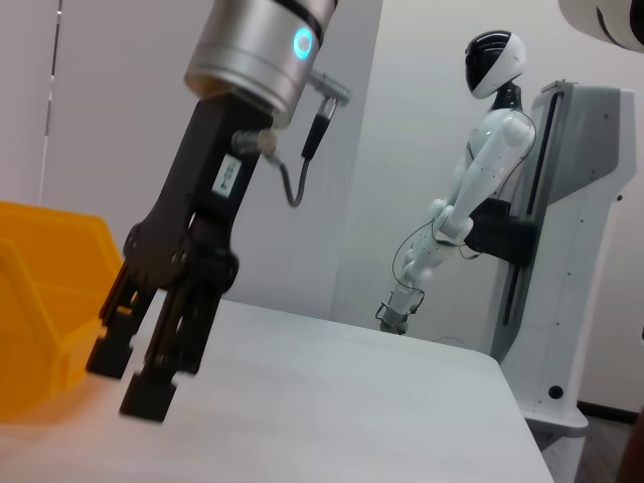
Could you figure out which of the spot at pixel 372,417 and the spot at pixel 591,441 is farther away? the spot at pixel 591,441
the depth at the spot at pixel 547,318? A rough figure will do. 1.9 meters
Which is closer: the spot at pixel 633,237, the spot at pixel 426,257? the spot at pixel 426,257
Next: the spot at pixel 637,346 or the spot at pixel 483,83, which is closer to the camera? the spot at pixel 483,83
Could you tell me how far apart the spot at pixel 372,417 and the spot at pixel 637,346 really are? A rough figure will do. 2.7 meters
